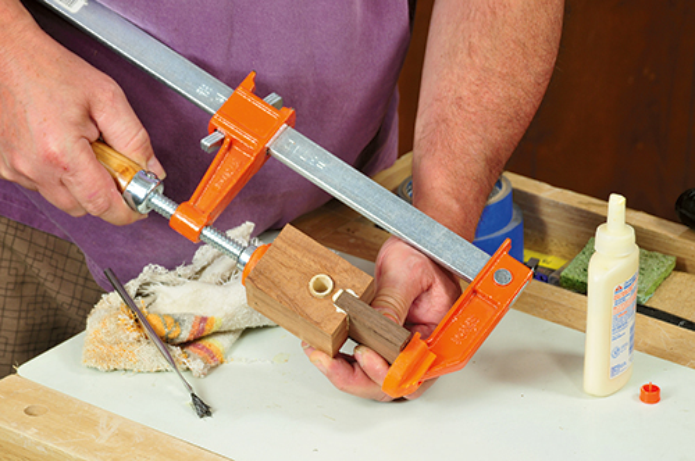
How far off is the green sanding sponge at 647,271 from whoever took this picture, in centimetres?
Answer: 105.3 centimetres, roughly.
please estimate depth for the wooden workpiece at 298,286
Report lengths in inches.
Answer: That's 33.0 inches.
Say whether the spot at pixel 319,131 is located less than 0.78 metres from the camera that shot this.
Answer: no
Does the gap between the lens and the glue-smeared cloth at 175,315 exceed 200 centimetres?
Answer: no
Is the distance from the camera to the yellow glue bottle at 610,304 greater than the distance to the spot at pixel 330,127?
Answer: no
